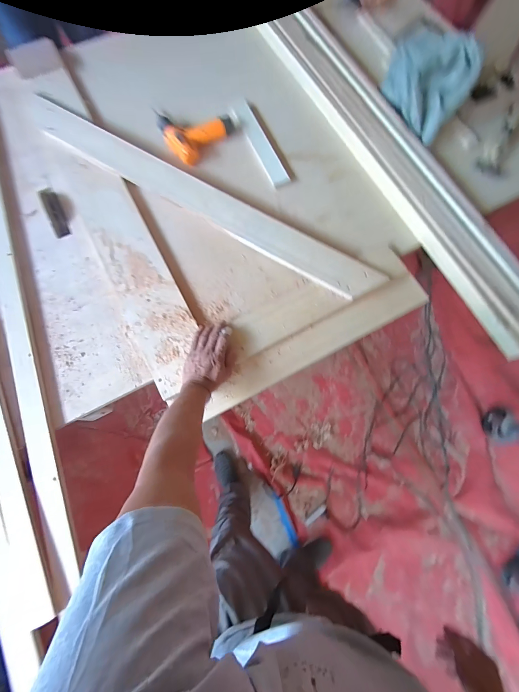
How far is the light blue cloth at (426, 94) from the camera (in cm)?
85.3
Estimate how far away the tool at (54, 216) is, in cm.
82.5
